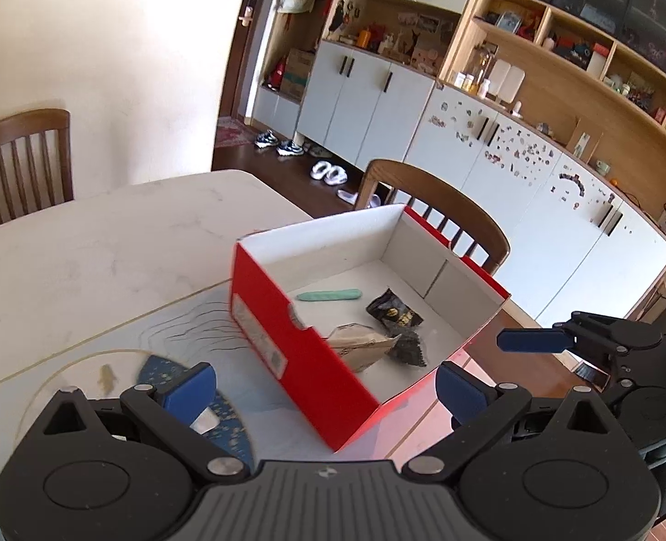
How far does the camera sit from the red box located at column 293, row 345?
I'd say 30.1 cm.
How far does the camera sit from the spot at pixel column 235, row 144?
I'd say 260.7 cm.
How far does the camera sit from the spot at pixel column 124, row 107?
I'd say 91.9 cm.
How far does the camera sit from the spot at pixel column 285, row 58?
I'd say 245.7 cm.
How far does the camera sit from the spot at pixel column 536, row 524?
I'd say 3.5 cm.
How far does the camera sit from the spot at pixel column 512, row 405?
I'd say 8.2 cm.
